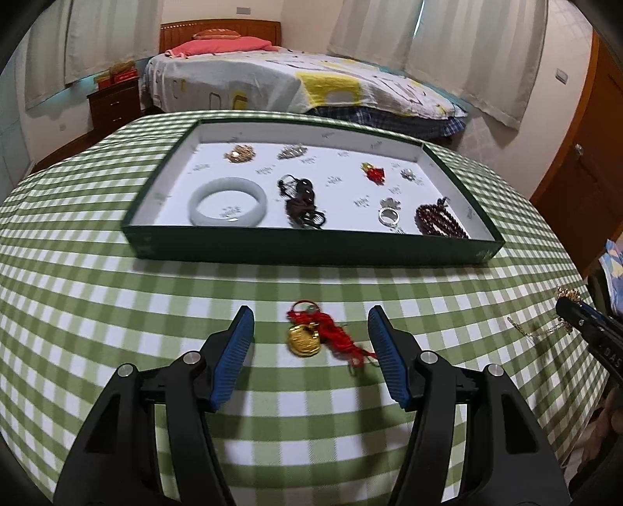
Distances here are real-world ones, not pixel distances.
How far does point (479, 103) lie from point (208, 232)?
178.9cm

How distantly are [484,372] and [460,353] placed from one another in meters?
0.097

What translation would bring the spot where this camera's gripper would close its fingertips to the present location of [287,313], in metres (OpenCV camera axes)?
(-0.015, 0.002, 0.010)

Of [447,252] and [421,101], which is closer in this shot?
[447,252]

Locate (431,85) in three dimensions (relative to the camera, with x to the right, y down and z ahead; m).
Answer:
(0.834, -1.163, 1.227)

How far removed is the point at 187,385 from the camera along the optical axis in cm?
5.9

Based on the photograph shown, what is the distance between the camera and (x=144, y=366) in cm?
10.3

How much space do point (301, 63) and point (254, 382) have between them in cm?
90.0

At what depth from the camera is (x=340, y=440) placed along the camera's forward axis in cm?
9.7

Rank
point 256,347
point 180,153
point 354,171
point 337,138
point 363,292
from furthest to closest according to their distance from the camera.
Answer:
1. point 337,138
2. point 354,171
3. point 180,153
4. point 363,292
5. point 256,347

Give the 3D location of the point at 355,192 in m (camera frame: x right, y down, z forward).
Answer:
(0.045, -0.061, 0.243)

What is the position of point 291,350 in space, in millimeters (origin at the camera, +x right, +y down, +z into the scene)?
(-12, 57, 130)

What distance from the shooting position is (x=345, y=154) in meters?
0.303

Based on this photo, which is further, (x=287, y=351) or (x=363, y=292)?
(x=363, y=292)

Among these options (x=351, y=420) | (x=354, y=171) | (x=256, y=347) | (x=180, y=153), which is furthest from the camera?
(x=354, y=171)

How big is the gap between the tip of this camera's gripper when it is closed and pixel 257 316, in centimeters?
3.5

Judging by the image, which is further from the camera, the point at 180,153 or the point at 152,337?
the point at 180,153

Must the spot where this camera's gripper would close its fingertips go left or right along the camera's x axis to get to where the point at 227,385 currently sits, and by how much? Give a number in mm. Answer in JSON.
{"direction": "left", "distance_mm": 31}

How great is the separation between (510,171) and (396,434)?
5.946ft

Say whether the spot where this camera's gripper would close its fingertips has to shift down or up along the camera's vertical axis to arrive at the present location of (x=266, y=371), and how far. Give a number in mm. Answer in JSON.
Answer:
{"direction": "down", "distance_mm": 31}

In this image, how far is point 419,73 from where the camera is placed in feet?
4.101

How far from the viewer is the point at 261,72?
1.587 feet

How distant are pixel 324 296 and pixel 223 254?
73 mm

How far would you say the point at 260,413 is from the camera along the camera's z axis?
102 mm

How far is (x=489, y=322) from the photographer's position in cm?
16.0

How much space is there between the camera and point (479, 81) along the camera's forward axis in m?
0.973

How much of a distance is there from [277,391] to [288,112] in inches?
21.07
